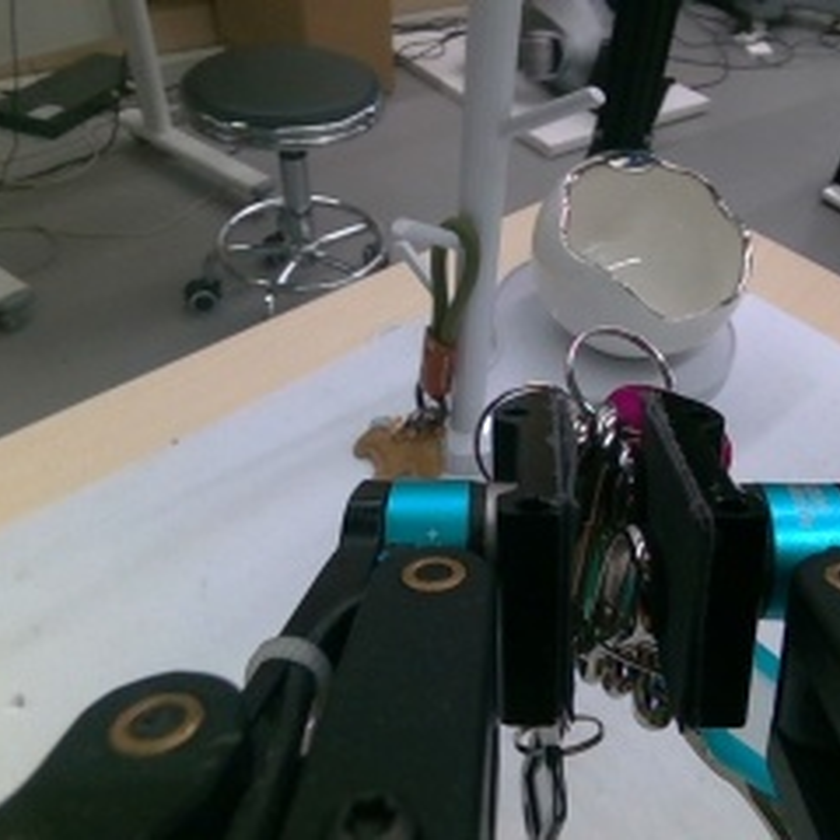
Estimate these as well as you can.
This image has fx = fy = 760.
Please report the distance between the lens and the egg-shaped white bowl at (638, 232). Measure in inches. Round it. 20 in
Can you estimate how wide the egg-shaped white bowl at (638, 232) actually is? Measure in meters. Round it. 0.13 m
